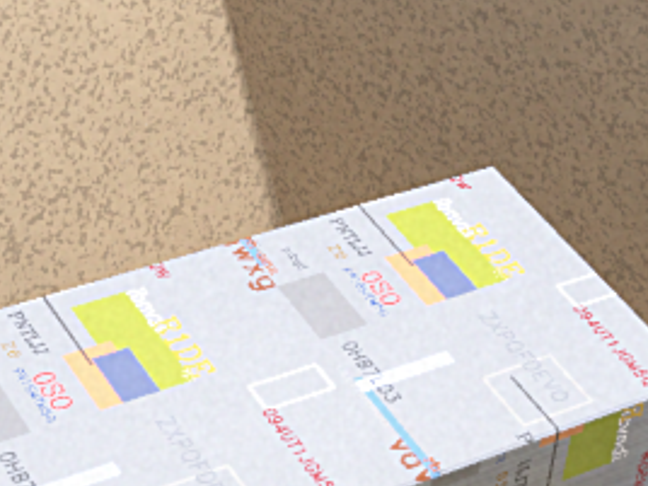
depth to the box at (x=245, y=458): 20.5 in
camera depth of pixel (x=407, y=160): 32.5 in
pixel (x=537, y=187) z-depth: 30.6 in
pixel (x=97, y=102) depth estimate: 32.8 in
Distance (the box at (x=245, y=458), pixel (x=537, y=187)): 10.9 in
